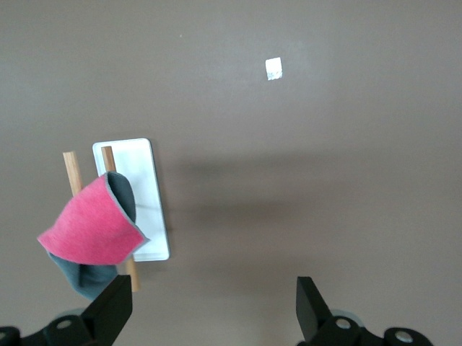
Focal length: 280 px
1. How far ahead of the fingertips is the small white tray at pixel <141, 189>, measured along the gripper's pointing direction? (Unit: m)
Approximately 0.351 m
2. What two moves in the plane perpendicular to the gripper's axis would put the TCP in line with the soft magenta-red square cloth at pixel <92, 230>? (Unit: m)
Left 0.180 m and down 0.030 m
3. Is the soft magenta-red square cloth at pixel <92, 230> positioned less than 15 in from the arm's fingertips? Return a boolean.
True
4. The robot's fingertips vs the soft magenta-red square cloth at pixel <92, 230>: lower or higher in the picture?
Lower
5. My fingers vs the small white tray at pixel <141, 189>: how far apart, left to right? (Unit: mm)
Left 158 mm
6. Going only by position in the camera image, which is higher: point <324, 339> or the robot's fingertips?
The robot's fingertips
